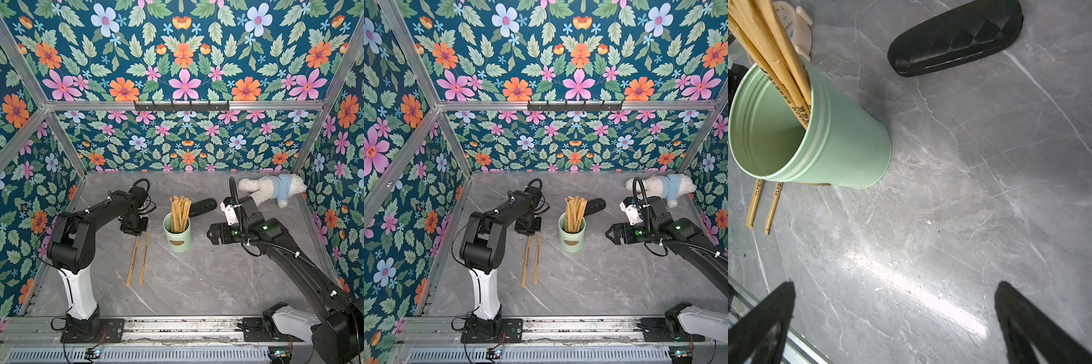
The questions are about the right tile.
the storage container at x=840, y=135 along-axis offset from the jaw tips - 12 centimetres
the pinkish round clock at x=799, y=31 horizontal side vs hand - left
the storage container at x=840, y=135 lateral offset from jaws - 5 centimetres left
